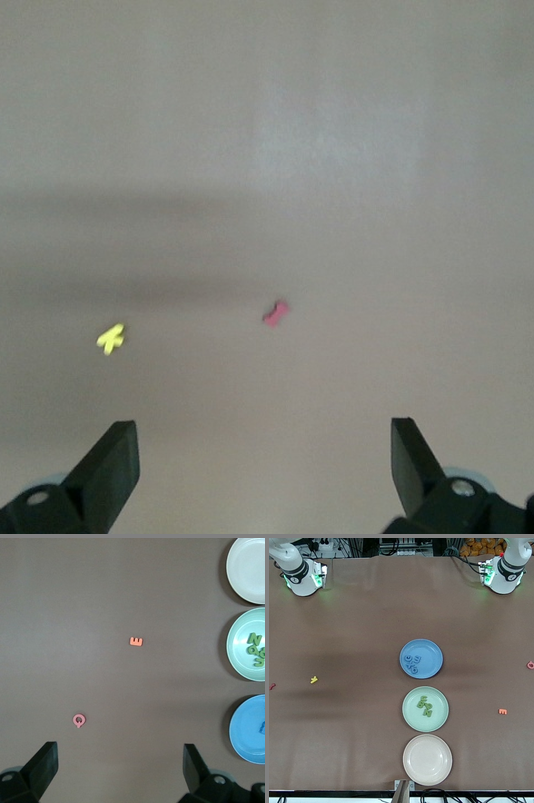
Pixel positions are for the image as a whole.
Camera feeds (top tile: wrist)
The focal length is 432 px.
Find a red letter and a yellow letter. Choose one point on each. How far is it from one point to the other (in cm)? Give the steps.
Red letter: at (275, 314), depth ~ 53.4 cm
Yellow letter: at (111, 340), depth ~ 52.8 cm
Offset in the image plane ~ 20.4 cm
Depth offset = 53.4 - 52.8 = 0.6 cm
Total distance = sqrt(offset in the image plane**2 + depth offset**2) = sqrt(20.4**2 + 0.6**2) = 20.4 cm
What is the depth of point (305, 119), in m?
0.483
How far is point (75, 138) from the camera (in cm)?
46.9
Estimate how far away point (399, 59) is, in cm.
47.1
